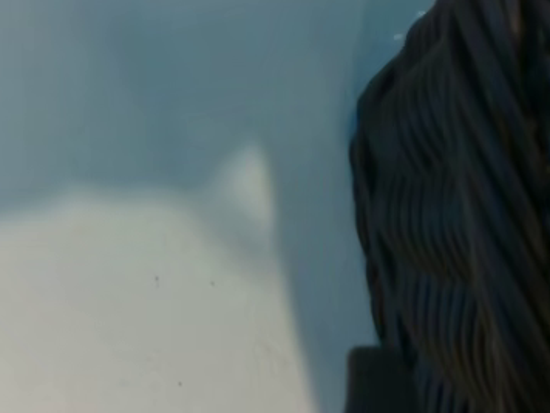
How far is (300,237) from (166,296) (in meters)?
0.04

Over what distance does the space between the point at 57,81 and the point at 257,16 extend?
5.5 cm

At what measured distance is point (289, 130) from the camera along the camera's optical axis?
0.701 ft

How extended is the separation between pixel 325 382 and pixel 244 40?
0.317 feet

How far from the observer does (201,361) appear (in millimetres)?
213

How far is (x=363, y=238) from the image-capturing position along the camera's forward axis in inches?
8.75

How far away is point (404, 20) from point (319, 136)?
0.04m

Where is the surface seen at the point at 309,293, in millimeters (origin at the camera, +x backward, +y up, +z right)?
(-224, -24, 10)

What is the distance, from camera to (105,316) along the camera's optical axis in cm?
20.2

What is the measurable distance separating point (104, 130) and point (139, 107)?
0.01 m

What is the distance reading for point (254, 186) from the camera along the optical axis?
0.21 meters

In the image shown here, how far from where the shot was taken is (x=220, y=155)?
0.21m

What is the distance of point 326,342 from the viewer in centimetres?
22.8

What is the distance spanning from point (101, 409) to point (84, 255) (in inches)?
1.50

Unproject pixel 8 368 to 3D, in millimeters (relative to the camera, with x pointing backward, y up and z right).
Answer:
(-193, -38, -63)

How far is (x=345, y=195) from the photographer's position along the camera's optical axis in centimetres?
22.4

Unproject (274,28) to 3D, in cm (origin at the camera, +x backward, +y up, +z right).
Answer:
(-21.0, 4.7, 0.0)

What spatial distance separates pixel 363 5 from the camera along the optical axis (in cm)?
22.1
